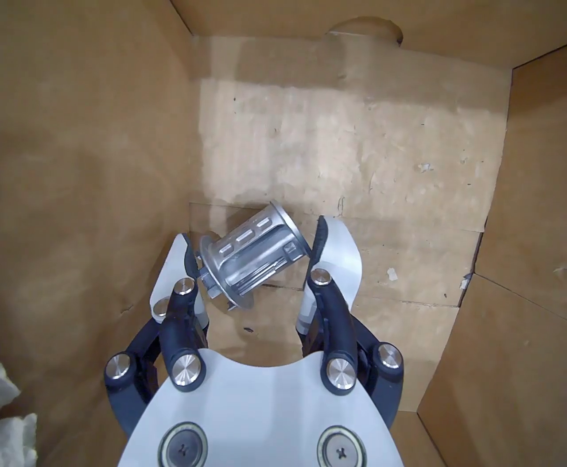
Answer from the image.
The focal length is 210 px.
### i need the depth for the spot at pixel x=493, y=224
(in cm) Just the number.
50.0

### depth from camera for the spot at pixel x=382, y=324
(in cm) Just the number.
62.6

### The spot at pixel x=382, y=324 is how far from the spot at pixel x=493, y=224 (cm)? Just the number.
40.4

